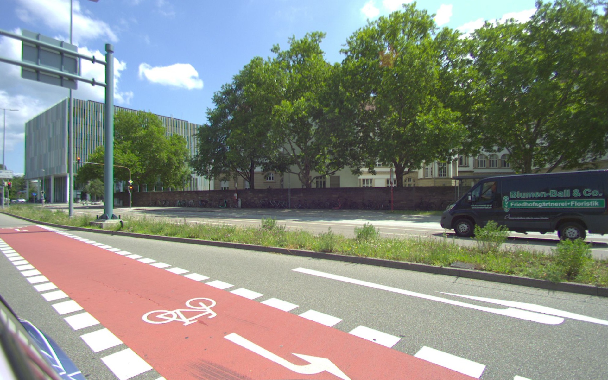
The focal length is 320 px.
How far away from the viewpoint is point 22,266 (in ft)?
21.7

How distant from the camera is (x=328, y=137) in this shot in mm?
26641

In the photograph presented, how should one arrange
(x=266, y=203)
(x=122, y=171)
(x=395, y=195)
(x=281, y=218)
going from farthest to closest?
(x=122, y=171), (x=266, y=203), (x=395, y=195), (x=281, y=218)

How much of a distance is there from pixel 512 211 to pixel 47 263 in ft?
42.9

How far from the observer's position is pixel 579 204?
9388 millimetres

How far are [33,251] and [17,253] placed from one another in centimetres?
32

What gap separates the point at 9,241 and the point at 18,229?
16.1ft

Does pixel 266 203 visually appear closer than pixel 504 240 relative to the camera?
No

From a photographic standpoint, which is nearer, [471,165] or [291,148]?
[291,148]

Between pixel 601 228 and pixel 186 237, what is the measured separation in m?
12.1

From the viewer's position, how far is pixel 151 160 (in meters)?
50.7

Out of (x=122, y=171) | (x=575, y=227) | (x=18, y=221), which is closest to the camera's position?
(x=575, y=227)

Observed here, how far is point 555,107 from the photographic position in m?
21.9

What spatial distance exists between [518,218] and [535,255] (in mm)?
4796

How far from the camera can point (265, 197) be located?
36910 mm

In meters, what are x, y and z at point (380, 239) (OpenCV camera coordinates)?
(2.10, 1.27, 8.19)

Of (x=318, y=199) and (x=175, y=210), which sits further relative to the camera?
(x=175, y=210)

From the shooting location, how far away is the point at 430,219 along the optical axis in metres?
19.0

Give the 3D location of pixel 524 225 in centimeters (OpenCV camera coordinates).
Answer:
(729, 115, 1024)

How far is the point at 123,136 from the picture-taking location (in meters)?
56.2

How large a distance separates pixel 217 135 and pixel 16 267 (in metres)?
29.4

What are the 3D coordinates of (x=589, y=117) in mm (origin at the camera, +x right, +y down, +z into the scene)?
(19552, -4635, 21270)

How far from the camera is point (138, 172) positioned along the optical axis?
4765 centimetres
